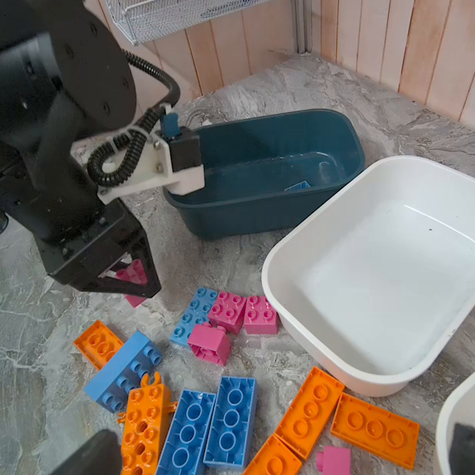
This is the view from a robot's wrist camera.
the dark teal container distance from viewpoint (centimetres):
51
required jaw opening for the blue lego at 232,422 (centimetres):
4
the white rounded plastic tub at 380,273/the orange lego at 366,426 farther from lens:
white rounded plastic tub
the blue lego at 232,422 distance to camera (centimetres):
28
Euclidean the white rounded plastic tub at 380,273–the blue lego at 232,422 (centimetres):
21
